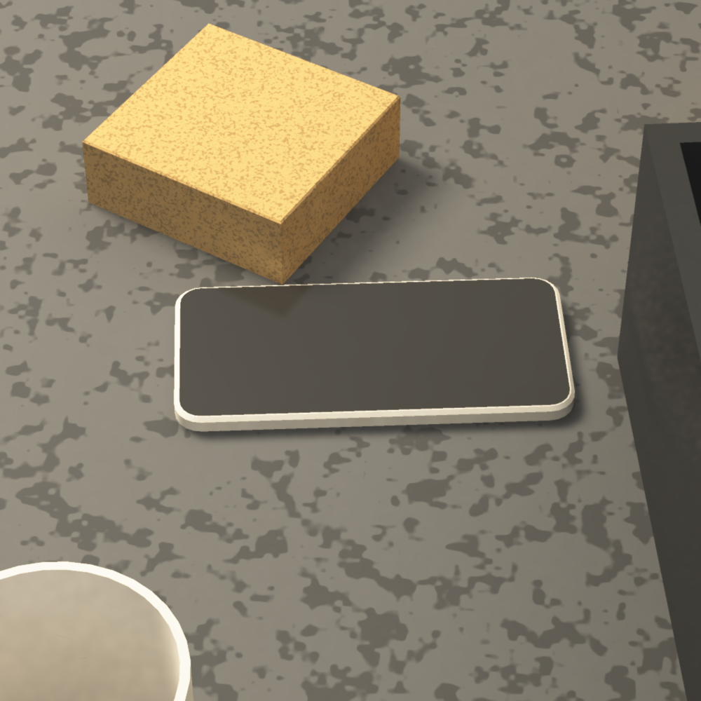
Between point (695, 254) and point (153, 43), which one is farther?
point (153, 43)

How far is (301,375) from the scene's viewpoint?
0.915 m

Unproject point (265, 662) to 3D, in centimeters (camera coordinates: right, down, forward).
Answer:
(-3.0, 11.0, 82.7)

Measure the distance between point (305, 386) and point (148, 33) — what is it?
0.810ft

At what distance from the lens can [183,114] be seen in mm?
986

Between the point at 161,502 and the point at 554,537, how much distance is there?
0.148m

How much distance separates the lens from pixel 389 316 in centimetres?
93.8

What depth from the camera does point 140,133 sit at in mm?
977

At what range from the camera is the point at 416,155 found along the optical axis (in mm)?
1021

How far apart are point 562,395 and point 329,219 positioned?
0.136 meters

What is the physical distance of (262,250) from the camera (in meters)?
0.955

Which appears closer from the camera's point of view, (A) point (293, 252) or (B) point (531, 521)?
(B) point (531, 521)

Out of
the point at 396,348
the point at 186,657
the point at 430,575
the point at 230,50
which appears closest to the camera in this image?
the point at 186,657

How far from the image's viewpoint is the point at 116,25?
1.086 m

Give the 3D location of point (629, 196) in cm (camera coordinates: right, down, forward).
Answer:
(11.9, -6.6, 100.2)

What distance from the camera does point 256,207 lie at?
3.098 feet

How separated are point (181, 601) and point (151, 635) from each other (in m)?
0.132

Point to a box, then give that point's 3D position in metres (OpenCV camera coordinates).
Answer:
(243, 151), at (-0.044, -0.082, 0.969)
